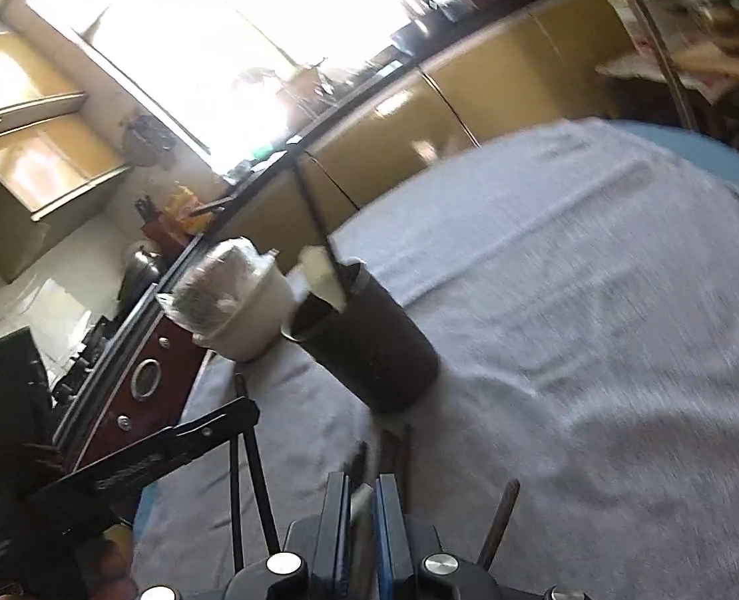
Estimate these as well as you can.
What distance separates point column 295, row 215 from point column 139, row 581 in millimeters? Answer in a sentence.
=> I'd say 1088mm.
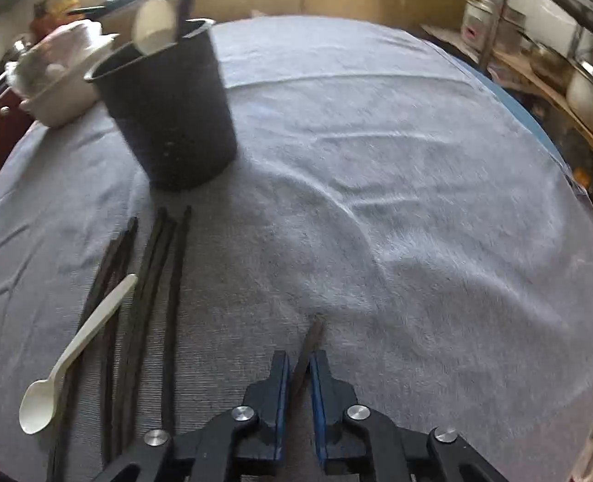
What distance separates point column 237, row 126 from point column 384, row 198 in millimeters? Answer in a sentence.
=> I'd say 135mm.
